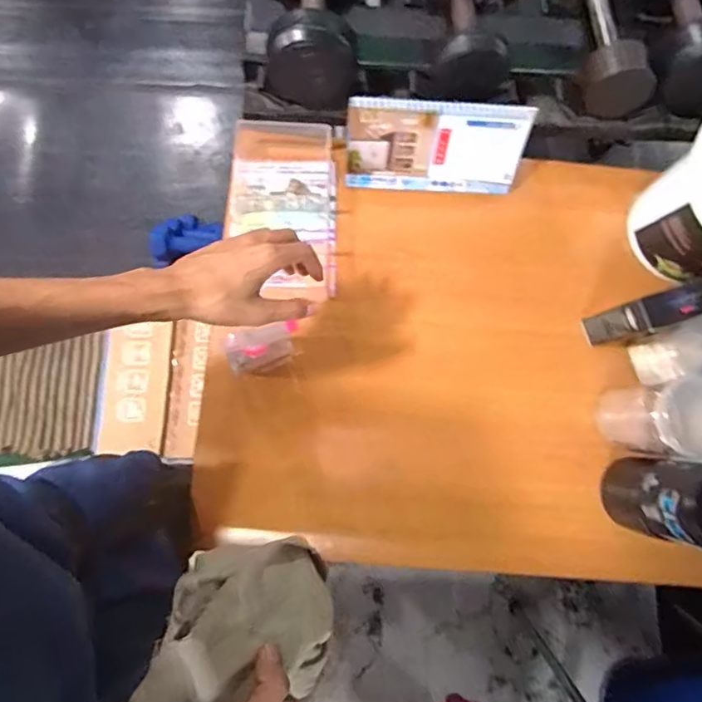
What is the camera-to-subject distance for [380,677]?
1571 mm

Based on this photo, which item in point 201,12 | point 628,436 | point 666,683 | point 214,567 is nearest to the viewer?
point 214,567

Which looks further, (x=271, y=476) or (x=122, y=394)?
(x=122, y=394)

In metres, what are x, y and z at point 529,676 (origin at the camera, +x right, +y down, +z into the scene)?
(0.483, 0.875, 1.601)

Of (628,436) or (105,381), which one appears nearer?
(628,436)

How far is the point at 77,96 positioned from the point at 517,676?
2.21 meters

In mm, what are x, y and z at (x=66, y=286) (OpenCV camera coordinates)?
(-228, -53, 458)

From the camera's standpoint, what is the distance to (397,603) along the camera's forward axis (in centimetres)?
158.4

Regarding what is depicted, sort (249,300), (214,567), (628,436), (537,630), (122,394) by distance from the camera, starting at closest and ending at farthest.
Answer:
1. (214,567)
2. (249,300)
3. (628,436)
4. (122,394)
5. (537,630)

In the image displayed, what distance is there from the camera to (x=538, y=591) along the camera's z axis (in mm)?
1575

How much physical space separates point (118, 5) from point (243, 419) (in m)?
1.76

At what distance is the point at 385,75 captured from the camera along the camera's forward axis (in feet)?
2.70

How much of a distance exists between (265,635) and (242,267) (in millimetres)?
303

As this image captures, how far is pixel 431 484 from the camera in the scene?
2.608 feet

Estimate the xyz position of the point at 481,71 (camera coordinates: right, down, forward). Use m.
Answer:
(0.191, -0.409, 0.810)

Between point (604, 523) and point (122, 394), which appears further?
point (122, 394)

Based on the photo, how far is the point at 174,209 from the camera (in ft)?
5.90

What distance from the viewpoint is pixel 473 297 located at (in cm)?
83.2

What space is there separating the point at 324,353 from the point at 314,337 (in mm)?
27

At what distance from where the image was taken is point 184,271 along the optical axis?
1.670ft

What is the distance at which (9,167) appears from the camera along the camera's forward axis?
68.68 inches

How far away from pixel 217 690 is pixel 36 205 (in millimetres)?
1729

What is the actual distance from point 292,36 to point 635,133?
0.56 m
